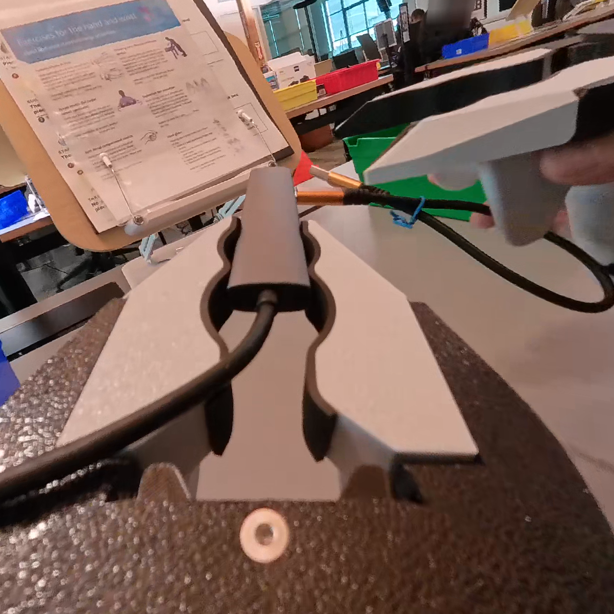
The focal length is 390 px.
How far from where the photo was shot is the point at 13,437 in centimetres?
6.4

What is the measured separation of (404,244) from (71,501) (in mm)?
432

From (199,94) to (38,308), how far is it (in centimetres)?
39.4

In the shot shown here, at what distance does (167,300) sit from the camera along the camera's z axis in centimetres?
9.3

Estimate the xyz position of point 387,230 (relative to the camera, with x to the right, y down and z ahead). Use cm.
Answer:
(9.6, -10.0, 49.3)

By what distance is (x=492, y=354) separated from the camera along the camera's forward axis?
0.283 metres

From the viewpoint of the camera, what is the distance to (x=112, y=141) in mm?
428

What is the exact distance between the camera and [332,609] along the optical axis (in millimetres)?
49

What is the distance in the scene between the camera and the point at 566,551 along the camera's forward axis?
0.197 feet

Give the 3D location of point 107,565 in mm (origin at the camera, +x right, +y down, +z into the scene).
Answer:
(-24, 30, 49)

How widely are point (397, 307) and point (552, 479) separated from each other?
43 mm

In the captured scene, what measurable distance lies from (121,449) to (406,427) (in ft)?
0.155

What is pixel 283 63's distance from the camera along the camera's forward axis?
2408 millimetres

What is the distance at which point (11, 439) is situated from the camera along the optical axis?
0.207ft

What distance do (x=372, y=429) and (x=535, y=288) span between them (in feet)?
0.642

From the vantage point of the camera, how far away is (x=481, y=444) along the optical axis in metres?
0.071

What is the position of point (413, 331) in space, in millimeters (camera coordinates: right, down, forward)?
(23, 4, 91)
